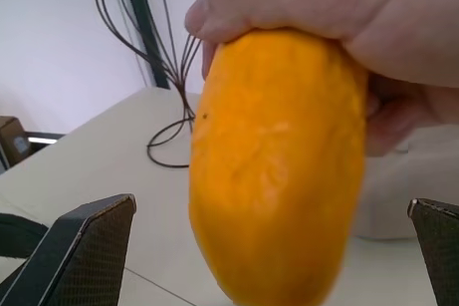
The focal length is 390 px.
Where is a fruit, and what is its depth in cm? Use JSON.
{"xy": [277, 168], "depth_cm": 9.0}
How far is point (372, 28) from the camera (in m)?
0.10
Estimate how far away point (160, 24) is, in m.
0.79
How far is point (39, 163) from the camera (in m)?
0.68
